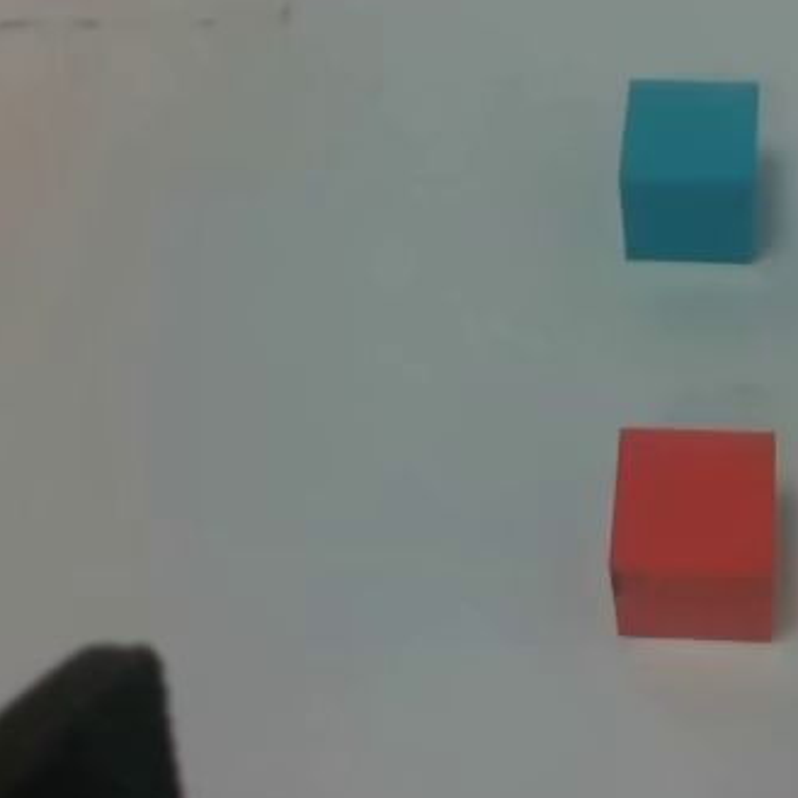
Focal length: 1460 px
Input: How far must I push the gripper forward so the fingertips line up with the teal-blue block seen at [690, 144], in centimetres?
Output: about 32.5 centimetres
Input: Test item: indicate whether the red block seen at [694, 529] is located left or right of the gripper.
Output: right
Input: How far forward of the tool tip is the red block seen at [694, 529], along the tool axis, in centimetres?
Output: about 21.3 centimetres
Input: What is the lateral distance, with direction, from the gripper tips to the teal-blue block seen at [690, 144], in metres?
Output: 0.020 metres to the right
